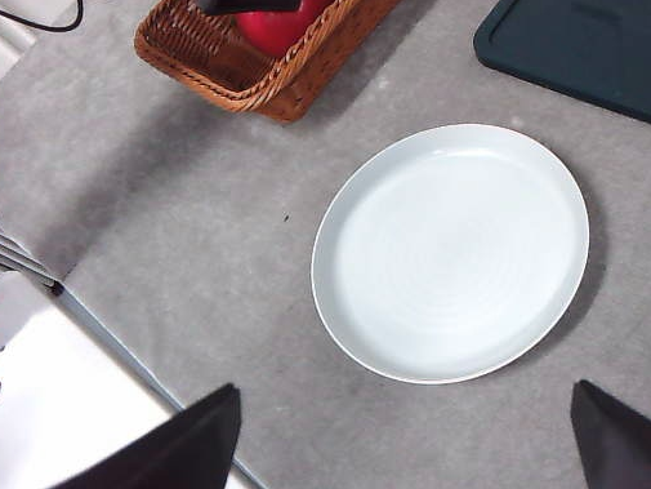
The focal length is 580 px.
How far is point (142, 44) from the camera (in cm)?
51.7
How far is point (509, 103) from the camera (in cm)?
43.1
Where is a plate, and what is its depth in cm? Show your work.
Position in the image: (451, 247)
Edges: (349, 354), (551, 152)
Apparent span = sqrt((551 - 349)^2 + (354 - 152)^2) = 286 px
Physical span ≈ 18.5 cm
Depth = focal length * physical span / apparent span = 580 * 18.5 / 286 = 37.5 cm
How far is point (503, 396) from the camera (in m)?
0.342
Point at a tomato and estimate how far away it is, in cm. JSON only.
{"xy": [271, 31], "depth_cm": 48.8}
